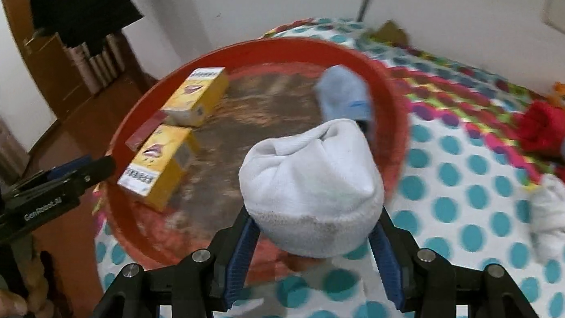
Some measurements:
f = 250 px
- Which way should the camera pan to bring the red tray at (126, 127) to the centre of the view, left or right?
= left
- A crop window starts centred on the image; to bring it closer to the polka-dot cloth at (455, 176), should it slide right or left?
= right
